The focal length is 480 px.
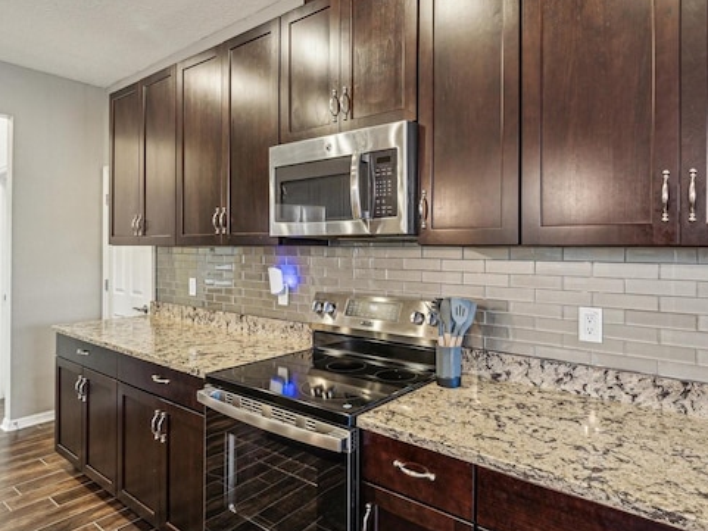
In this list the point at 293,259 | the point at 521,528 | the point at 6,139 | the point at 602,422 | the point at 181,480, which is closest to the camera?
the point at 521,528

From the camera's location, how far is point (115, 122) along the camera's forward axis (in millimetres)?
3426

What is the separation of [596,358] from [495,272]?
0.48m

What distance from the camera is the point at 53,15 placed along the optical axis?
10.1 feet

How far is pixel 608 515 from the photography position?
1028mm

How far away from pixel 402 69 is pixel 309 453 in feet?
4.51

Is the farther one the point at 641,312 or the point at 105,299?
the point at 105,299

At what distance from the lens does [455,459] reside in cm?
128

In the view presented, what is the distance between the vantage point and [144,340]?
283 centimetres

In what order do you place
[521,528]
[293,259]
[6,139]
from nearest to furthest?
[521,528] → [293,259] → [6,139]

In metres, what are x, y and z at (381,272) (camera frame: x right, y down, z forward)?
(0.14, 0.03, 2.31)

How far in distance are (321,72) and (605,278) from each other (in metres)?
1.39

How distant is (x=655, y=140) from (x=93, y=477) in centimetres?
331

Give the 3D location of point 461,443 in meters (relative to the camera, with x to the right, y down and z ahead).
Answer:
(0.29, 0.47, 1.28)

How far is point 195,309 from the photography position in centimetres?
339

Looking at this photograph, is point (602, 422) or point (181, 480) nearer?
point (602, 422)

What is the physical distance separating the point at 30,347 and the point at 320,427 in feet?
11.8

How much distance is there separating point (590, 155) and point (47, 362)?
14.9 feet

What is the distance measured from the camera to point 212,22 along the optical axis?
3096 millimetres

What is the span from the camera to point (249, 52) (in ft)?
7.76

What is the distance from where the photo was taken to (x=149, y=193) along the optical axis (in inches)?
123

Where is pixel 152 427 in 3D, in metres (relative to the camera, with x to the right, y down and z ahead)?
(-0.96, 0.77, 2.46)

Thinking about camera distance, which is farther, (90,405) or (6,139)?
(6,139)
